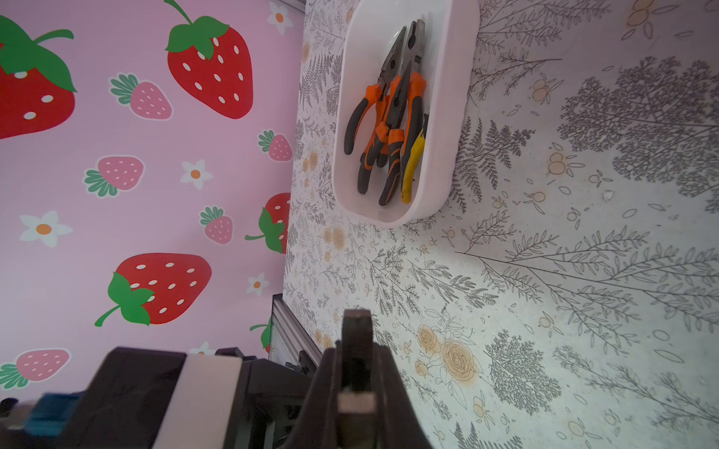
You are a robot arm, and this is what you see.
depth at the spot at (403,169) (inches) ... 12.6
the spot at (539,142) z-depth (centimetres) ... 21.7
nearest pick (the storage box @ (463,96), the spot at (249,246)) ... storage box @ (463,96)
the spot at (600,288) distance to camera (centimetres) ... 18.9
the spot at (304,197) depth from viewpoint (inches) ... 23.6
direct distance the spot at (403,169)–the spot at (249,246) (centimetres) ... 52.9
